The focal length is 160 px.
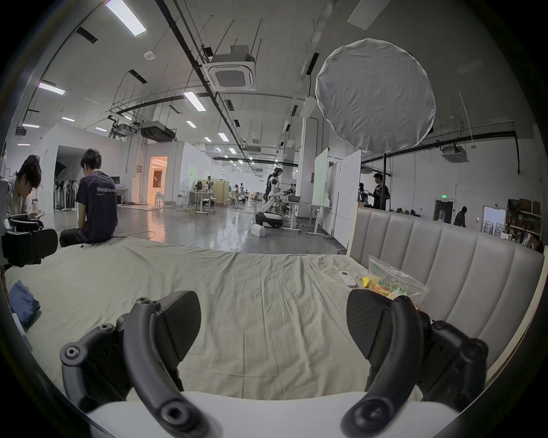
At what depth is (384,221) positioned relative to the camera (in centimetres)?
73.2

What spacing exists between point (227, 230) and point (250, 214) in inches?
97.24

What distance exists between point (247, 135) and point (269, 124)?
1256 millimetres

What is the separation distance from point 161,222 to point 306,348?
4265mm

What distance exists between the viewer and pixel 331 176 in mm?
3860

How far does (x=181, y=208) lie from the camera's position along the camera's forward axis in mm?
5686

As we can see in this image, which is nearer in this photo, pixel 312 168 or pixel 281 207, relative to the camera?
pixel 281 207

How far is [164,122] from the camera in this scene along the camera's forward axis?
5.11 metres

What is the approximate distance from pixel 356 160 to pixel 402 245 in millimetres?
2364

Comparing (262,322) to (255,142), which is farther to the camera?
(255,142)

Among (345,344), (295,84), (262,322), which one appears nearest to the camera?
(345,344)

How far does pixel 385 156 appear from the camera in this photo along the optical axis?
1.16 meters

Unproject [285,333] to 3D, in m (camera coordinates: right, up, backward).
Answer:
(0.031, -0.323, -0.382)

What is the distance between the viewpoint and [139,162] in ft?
17.26

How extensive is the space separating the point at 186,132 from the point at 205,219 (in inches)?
198.52

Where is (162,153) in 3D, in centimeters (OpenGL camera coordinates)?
(-499.5, 292.7, -573.5)

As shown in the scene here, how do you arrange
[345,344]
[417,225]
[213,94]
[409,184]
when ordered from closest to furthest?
[345,344], [417,225], [213,94], [409,184]

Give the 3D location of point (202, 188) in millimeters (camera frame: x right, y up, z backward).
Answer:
(-2867, 1225, -5988)

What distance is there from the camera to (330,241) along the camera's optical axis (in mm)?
3404

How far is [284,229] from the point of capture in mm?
4023

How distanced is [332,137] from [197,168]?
6.32 meters

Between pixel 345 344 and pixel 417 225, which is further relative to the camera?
pixel 417 225

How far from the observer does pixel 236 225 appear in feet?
13.35
